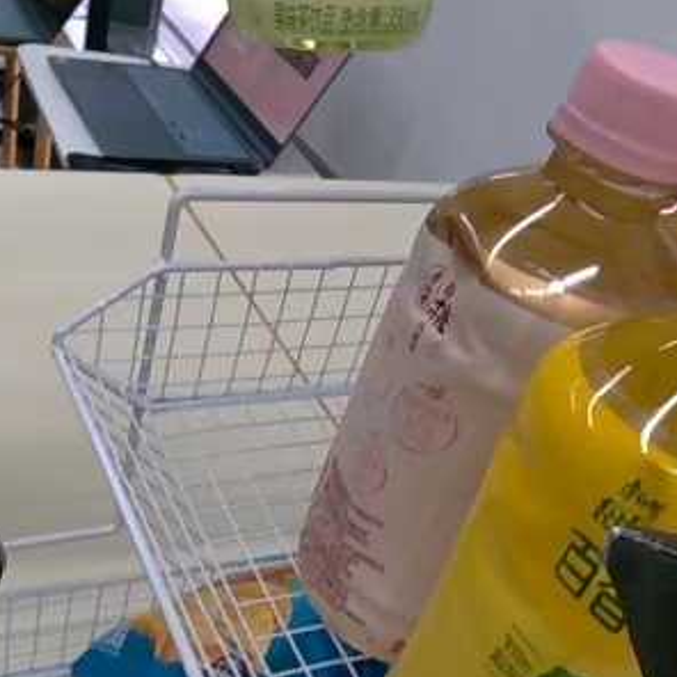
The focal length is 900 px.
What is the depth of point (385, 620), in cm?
25.5
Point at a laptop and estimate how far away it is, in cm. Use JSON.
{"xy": [225, 113], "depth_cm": 132.8}
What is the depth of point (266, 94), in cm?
129.7
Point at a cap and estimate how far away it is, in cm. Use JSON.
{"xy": [652, 115], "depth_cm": 17.5}
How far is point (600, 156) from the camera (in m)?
0.183
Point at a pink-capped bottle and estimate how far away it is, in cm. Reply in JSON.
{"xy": [540, 252], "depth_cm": 19.2}
